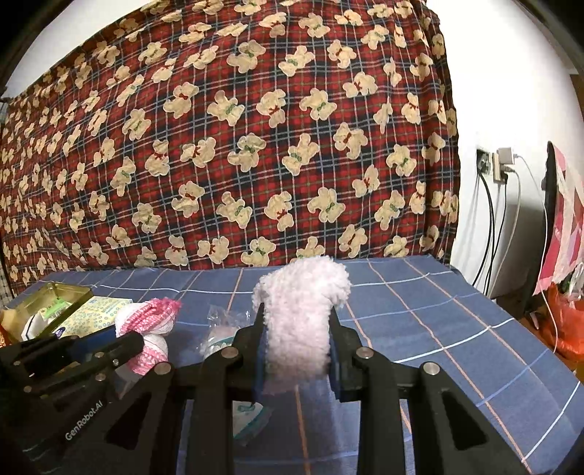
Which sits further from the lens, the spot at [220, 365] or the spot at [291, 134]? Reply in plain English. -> Between the spot at [291, 134] and the spot at [220, 365], the more distant from the lens is the spot at [291, 134].
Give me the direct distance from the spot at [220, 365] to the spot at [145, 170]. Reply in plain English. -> Taking depth into account, the spot at [220, 365] and the spot at [145, 170] are 45.5 cm apart.
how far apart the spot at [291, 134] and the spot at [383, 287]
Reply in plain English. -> The distance of the spot at [291, 134] from the spot at [383, 287] is about 33.2 cm.
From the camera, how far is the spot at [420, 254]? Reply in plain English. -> The z-distance from the camera to the spot at [420, 254] is 50.0 cm.
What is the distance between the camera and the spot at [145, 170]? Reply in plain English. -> The depth of the spot at [145, 170] is 36.2 cm.
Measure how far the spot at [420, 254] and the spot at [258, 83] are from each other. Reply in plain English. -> The spot at [420, 254] and the spot at [258, 83] sit about 53.5 cm from each other.
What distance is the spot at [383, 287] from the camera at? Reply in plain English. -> The spot at [383, 287] lies at roughly 36.5 cm from the camera.
